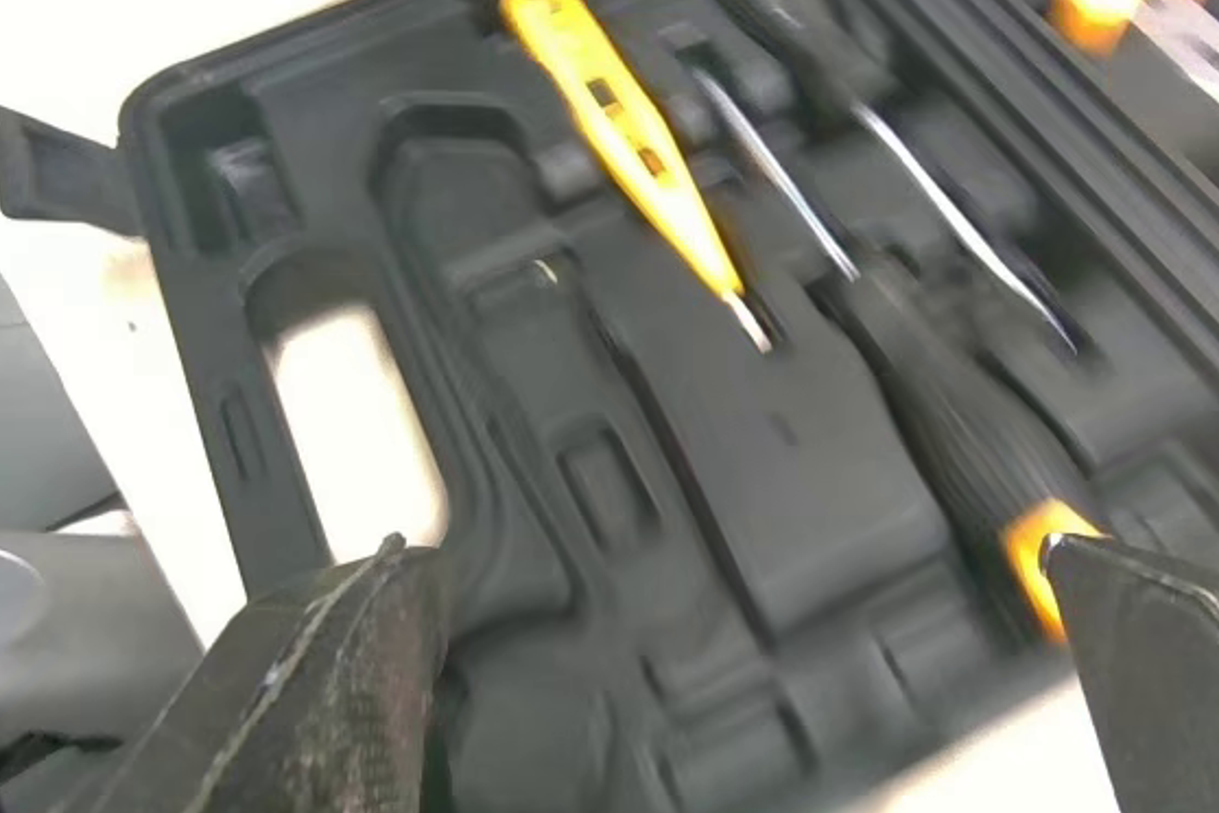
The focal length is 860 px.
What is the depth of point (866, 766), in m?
0.144
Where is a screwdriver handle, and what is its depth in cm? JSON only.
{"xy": [1001, 470], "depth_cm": 16.0}
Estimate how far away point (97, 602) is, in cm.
35.5
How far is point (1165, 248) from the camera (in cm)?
17.3
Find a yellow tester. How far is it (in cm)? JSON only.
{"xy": [553, 22], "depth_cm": 21.8}
